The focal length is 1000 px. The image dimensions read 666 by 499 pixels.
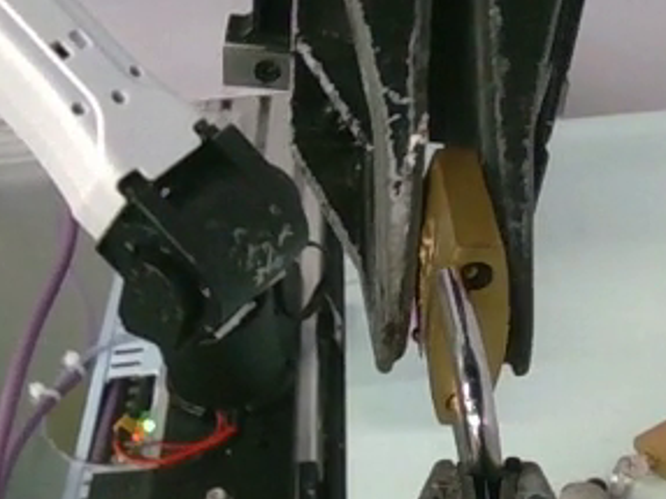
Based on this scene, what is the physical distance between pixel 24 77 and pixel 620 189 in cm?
38.6

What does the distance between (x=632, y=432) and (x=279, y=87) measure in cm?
34.2

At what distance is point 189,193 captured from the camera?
46.2cm

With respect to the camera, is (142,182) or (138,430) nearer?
(142,182)

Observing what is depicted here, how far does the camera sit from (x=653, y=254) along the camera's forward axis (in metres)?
0.610

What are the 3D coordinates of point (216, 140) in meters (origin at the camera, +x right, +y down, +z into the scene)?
(-0.051, -0.049, 0.480)

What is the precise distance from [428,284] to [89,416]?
0.443 m

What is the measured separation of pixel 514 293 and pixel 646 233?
0.489 metres

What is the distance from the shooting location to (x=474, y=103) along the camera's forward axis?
0.579ft

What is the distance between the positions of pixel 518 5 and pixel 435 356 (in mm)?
63

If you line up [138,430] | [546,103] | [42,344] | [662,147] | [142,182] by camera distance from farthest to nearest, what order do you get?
[662,147], [42,344], [138,430], [142,182], [546,103]

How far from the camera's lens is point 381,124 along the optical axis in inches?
6.80

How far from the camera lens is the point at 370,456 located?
52.1 centimetres

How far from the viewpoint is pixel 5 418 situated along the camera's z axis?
46.2cm

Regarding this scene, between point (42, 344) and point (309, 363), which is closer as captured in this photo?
point (309, 363)

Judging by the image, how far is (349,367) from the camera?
57.4 centimetres

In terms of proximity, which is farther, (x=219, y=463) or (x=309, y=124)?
(x=219, y=463)

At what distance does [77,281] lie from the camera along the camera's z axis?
2.184 ft

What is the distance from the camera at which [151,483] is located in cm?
52.1

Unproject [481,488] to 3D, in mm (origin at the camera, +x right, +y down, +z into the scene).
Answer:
(19, 31, 127)

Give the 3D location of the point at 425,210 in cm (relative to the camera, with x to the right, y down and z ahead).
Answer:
(1.6, -0.6, 16.9)

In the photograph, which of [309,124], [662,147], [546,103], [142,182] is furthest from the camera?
[662,147]

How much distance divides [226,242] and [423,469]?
0.155 metres
